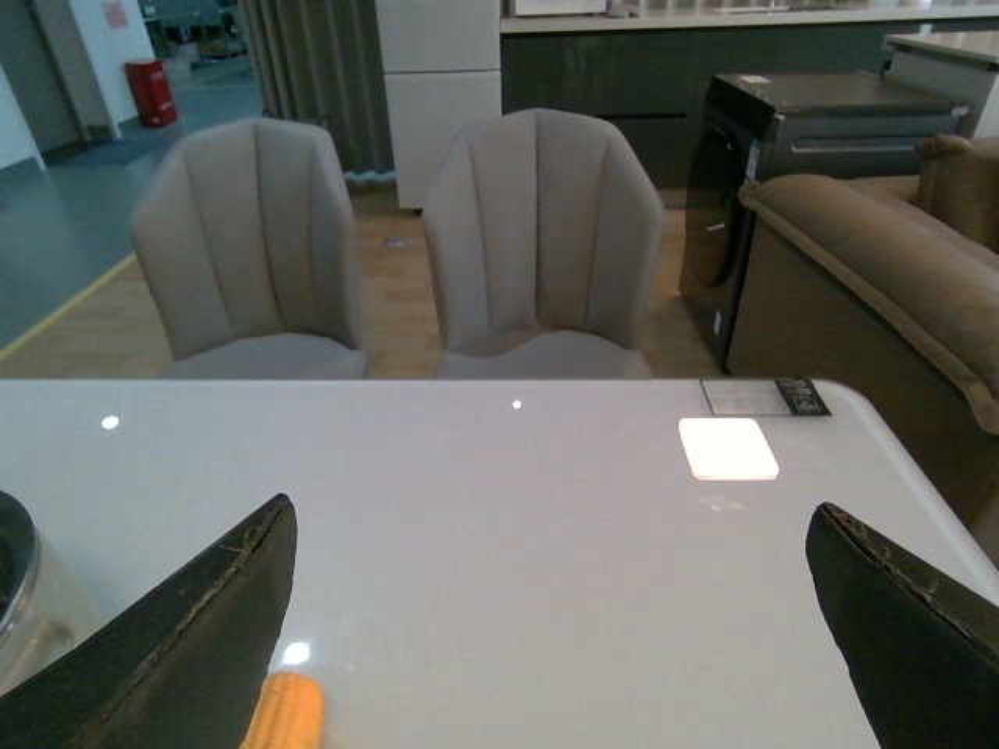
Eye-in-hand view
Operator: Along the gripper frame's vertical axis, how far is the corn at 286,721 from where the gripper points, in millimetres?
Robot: Down: 291 millimetres.
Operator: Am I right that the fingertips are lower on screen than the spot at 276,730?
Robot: No.
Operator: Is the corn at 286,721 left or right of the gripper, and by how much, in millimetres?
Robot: Left: 136 millimetres.
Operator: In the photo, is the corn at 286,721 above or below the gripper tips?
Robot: Below.
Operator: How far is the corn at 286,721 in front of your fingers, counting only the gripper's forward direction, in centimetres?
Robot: Around 14.1 centimetres.
